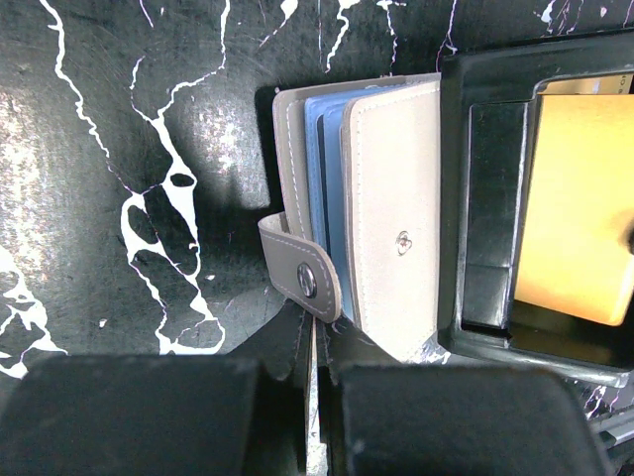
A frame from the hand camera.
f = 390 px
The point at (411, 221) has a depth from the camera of 131 millimetres.
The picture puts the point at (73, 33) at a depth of 102 millimetres.
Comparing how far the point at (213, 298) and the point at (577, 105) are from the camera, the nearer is the point at (577, 105).
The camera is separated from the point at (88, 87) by 108 millimetres.
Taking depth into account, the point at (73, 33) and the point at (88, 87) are 14 millimetres apart.
